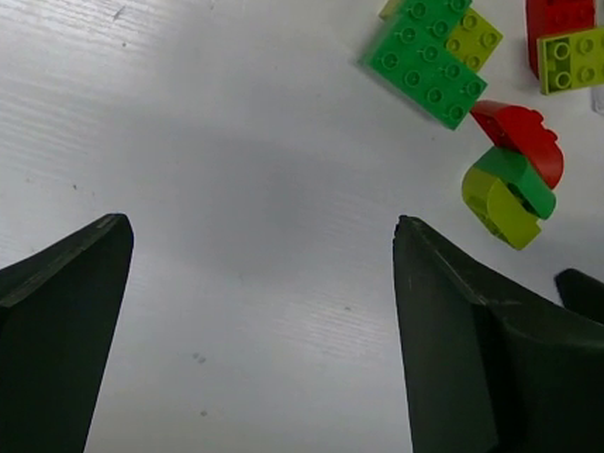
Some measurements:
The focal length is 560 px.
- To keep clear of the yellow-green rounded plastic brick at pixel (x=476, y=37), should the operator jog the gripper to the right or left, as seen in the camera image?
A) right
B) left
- B) left
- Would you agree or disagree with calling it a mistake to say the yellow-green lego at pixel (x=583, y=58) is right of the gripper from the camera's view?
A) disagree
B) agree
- A) disagree
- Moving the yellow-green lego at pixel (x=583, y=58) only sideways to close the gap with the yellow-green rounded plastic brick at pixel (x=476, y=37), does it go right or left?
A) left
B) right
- A) left
